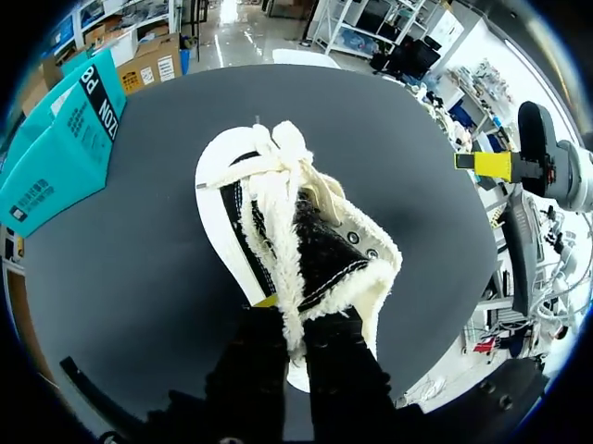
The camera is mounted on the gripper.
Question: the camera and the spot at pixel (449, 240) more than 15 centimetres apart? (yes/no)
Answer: Yes.

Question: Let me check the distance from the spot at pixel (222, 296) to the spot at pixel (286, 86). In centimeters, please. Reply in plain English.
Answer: They're about 37.9 centimetres apart.

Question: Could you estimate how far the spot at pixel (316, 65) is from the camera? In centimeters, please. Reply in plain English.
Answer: Approximately 76.9 centimetres.

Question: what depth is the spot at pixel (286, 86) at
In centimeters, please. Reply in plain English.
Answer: 32.9 centimetres.

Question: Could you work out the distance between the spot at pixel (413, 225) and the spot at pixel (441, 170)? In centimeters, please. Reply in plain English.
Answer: It's about 21.5 centimetres.

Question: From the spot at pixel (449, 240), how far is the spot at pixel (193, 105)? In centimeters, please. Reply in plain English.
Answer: My estimate is 52.6 centimetres.

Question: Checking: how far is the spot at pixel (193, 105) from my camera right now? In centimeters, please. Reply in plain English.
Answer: 26.1 centimetres, roughly.

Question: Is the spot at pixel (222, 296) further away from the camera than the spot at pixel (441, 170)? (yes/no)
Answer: No.

